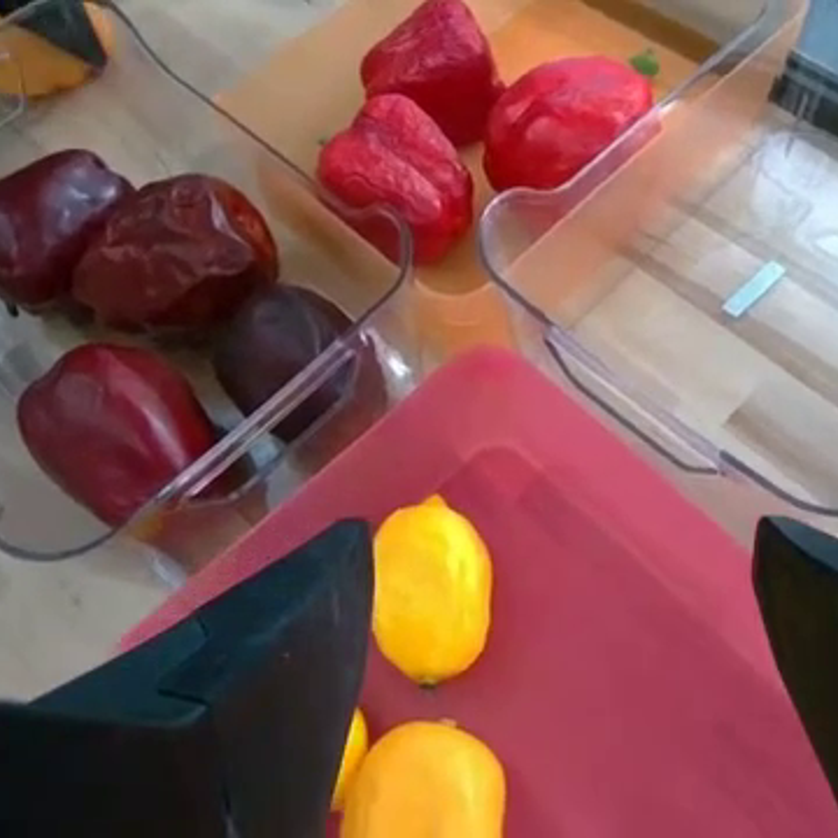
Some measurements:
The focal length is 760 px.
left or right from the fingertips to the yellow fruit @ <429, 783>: Left.
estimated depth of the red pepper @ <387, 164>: 0.350 meters.
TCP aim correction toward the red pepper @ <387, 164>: 0.068 meters left and 0.045 meters up.
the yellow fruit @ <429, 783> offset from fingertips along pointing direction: 0.093 meters.
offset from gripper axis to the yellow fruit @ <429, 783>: 0.037 meters left and 0.141 meters down.
